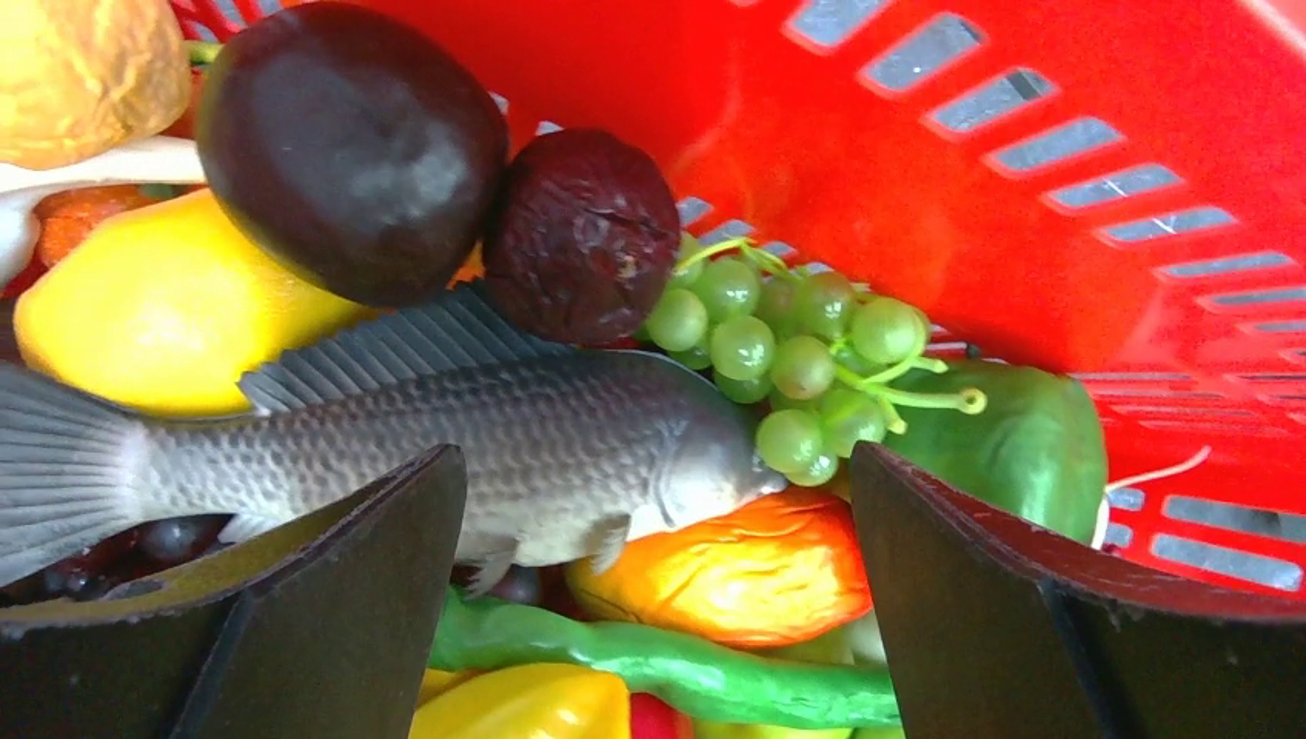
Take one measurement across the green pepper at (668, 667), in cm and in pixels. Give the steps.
True size ≈ 1.9 cm
Endpoints: (663, 699), (675, 633)
Size in the image = √((675 − 663)² + (699 − 633)²) = 67 px
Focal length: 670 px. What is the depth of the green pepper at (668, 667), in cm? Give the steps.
Distance from the camera = focal length × true size ÷ size in the image = 670 × 1.9 ÷ 67 = 19.0 cm
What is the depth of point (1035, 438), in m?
0.185
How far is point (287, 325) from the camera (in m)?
0.162
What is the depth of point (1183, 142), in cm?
10.4
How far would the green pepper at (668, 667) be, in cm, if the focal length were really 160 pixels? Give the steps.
Distance from the camera = focal length × true size ÷ size in the image = 160 × 1.9 ÷ 67 = 4.5 cm
